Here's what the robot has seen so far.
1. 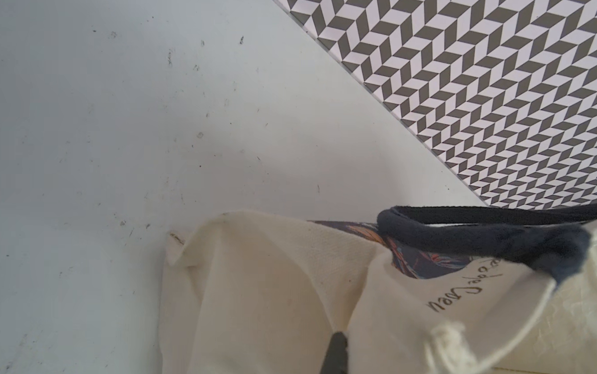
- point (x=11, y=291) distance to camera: 18.6 cm
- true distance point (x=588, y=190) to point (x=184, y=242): 79.1 cm
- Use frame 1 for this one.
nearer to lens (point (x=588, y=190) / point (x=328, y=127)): point (x=328, y=127)
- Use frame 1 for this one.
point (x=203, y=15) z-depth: 34.5 cm
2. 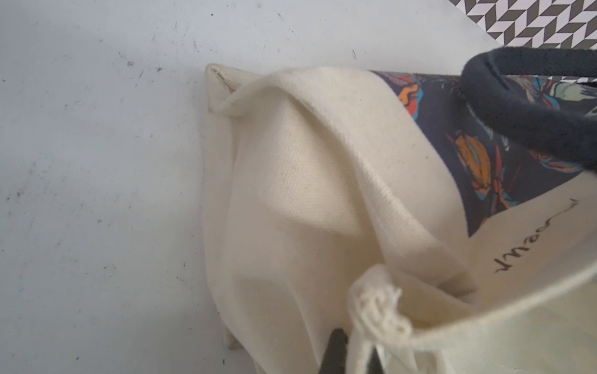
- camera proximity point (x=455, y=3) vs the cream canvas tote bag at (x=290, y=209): the cream canvas tote bag at (x=290, y=209)
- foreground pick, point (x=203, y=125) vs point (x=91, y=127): point (x=91, y=127)
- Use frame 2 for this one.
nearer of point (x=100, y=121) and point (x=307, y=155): point (x=307, y=155)
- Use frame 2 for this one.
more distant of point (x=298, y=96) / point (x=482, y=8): point (x=482, y=8)
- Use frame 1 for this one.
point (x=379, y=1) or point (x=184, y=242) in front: point (x=184, y=242)
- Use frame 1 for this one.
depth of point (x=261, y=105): 36.9 cm
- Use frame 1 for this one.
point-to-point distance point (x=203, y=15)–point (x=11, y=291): 29.3 cm
